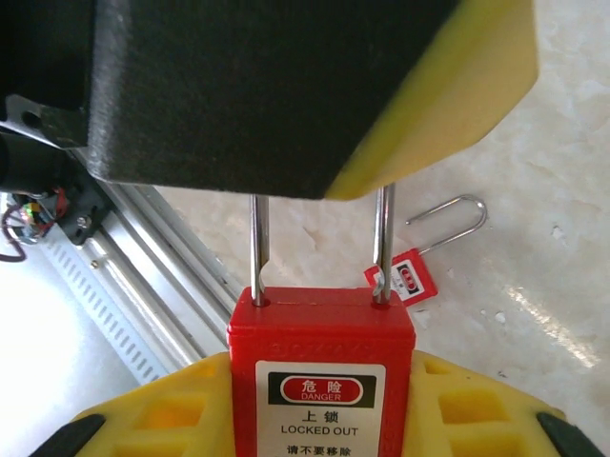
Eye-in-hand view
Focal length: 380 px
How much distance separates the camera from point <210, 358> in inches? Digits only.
3
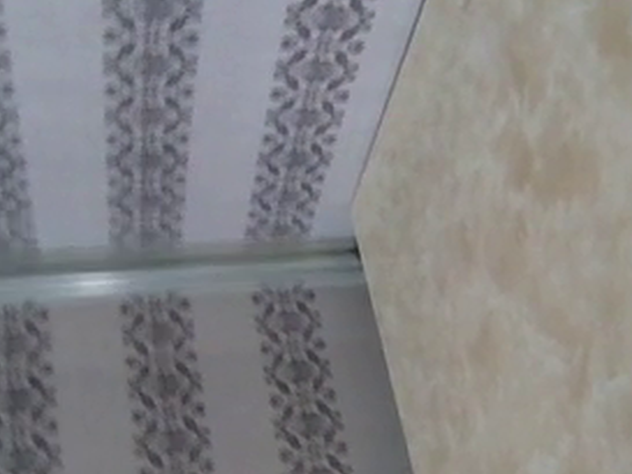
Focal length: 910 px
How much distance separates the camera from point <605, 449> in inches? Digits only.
20
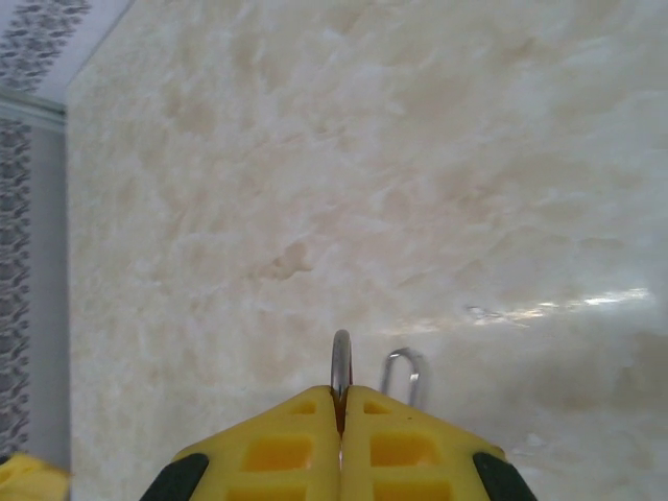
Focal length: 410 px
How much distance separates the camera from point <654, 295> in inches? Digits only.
7
